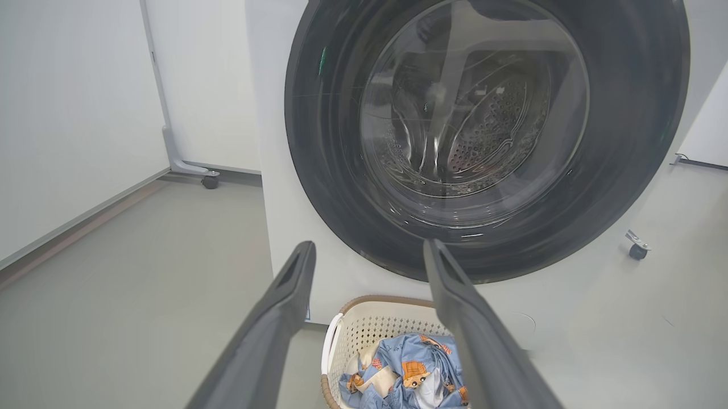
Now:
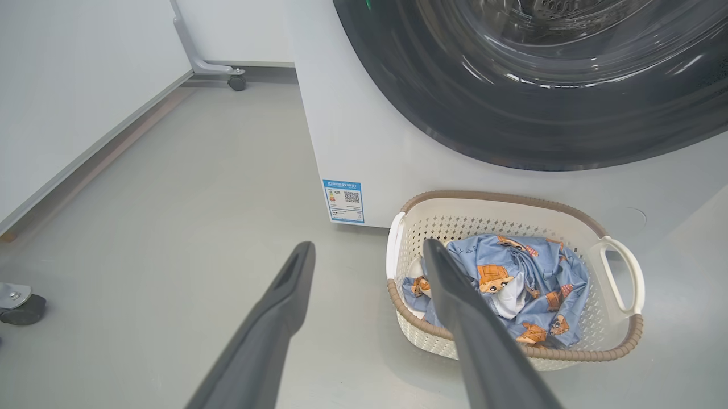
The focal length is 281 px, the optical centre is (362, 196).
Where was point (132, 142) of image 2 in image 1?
[94, 228]
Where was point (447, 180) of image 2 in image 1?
[379, 286]
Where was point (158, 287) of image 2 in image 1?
[96, 382]
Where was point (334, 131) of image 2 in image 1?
[290, 243]
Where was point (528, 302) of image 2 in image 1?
[445, 396]
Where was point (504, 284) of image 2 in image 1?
[422, 379]
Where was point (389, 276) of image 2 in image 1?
[323, 371]
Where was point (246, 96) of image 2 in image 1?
[217, 194]
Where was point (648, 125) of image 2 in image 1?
[505, 254]
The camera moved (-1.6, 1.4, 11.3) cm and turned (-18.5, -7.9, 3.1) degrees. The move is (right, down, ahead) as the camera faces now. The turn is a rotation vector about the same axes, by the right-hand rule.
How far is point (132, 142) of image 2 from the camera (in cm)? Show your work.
Match in image 1: (94, 228)
Lens distortion: too large to triangulate
Estimated depth ≈ 80.5 cm
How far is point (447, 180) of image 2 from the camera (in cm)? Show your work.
Match in image 1: (379, 286)
Lens distortion: small
Without the rotation = (379, 286) rotated by (18.5, 7.9, -3.1) degrees = (419, 191)
Disparity in x = 419 - 447 = -28 px
Pixels from centre = 419 - 362 = 57 px
Depth = (focal length · move right - pixels from centre · move ahead) / disparity = (281 · (-1.6) - 57 · 11.3) / (-28) = (-449.6 - 644.1) / (-28) = -1093.7 / (-28) = 39.1 cm
